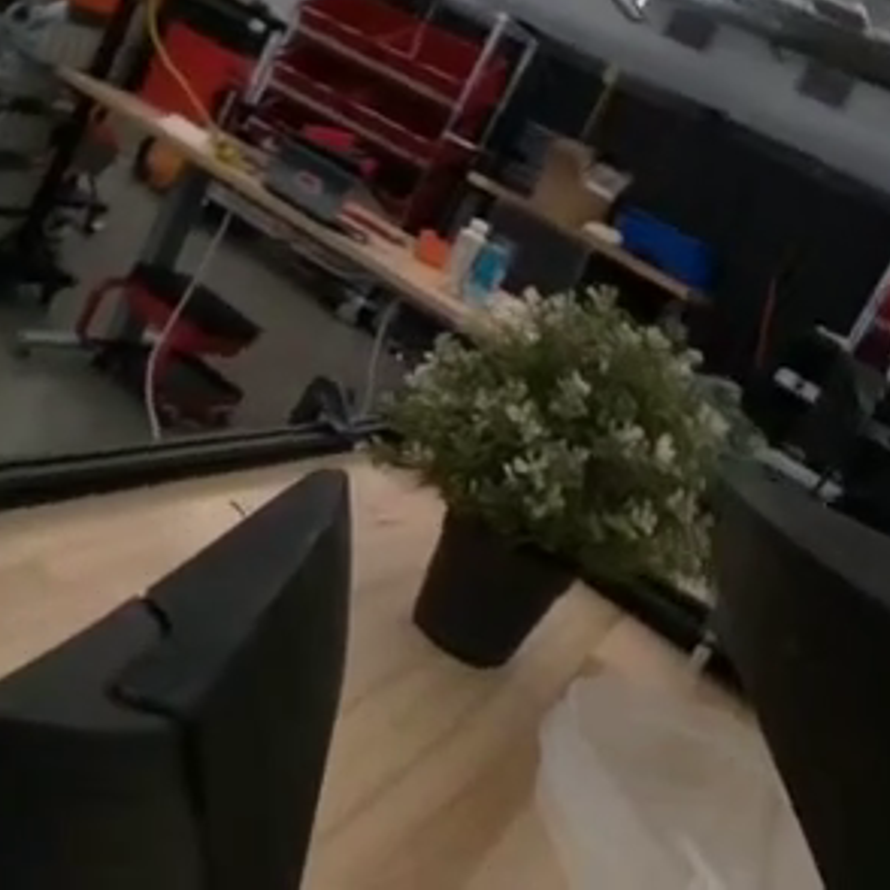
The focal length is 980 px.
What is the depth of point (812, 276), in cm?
447.3
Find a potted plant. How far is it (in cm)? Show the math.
Pixel: (552, 443)
Opposite edges: (487, 335), (593, 569)
Size in the image = √((593 − 487)² + (569 − 335)²) = 257 px
True size ≈ 14.1 cm
Distance from the camera = focal length × true size / size in the image = 980 × 14.1 / 257 = 53.8 cm
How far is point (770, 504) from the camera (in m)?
0.096
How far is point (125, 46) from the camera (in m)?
2.946
